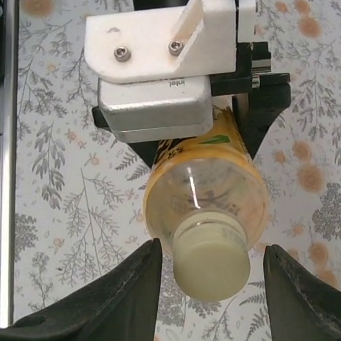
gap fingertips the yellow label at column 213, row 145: 2.3 inches
